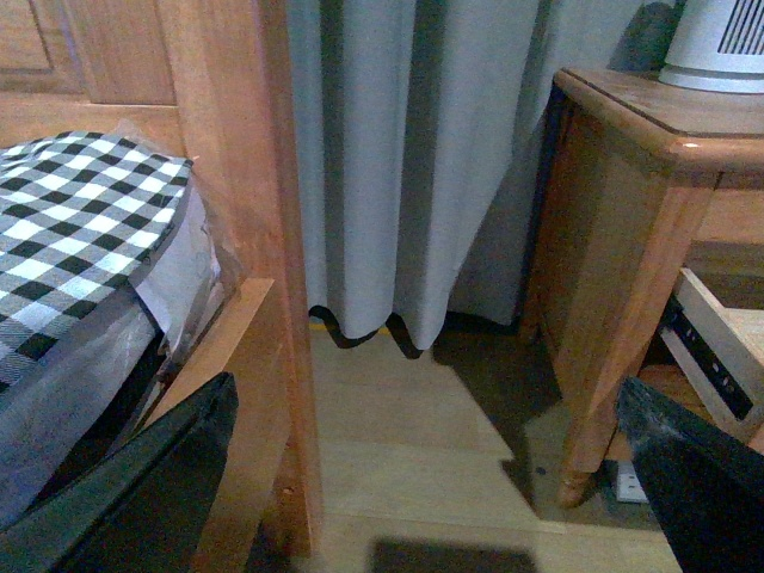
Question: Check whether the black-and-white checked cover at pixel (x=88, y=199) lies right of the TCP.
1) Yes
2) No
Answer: 2)

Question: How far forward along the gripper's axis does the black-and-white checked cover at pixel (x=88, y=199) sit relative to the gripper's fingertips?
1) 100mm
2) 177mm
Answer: 2)

